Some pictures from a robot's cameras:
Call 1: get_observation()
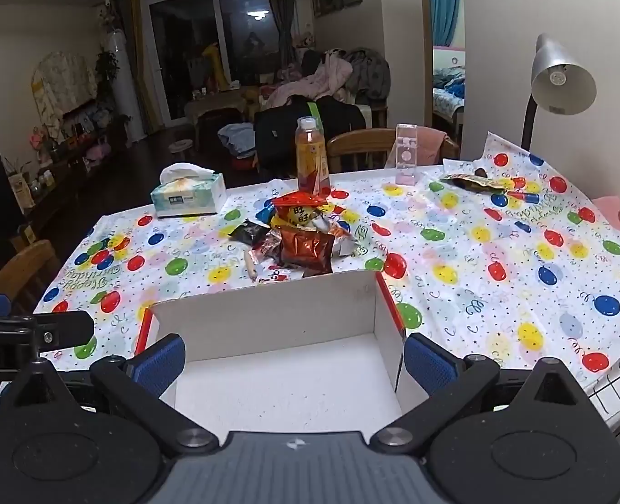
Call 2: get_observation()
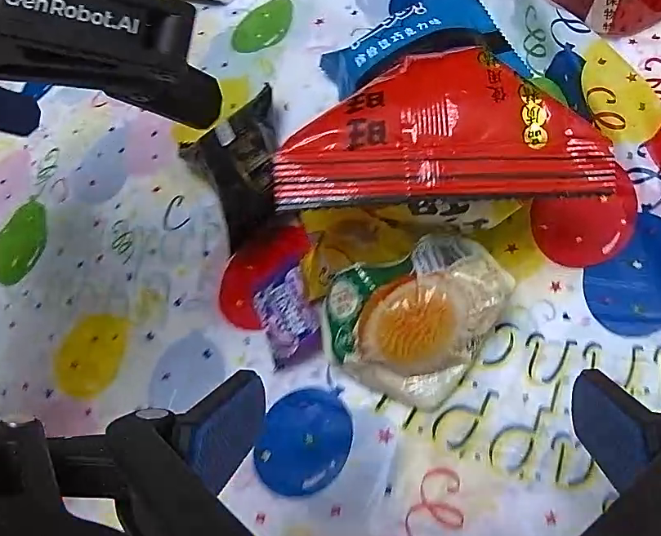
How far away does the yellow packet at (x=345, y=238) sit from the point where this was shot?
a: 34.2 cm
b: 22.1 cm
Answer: b
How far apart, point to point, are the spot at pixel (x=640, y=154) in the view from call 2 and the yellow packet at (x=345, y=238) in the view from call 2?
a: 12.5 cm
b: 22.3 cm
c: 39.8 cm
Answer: a
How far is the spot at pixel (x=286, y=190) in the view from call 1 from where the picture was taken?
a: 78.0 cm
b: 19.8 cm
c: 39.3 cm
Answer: a
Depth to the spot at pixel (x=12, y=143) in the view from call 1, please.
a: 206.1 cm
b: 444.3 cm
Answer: a
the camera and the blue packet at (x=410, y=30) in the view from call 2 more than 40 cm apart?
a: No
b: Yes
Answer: a
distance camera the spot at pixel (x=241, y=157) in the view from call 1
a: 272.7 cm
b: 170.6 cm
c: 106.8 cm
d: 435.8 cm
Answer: a
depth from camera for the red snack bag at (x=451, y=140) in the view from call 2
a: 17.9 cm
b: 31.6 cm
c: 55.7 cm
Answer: a
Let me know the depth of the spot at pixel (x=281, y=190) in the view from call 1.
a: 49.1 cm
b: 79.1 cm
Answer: b
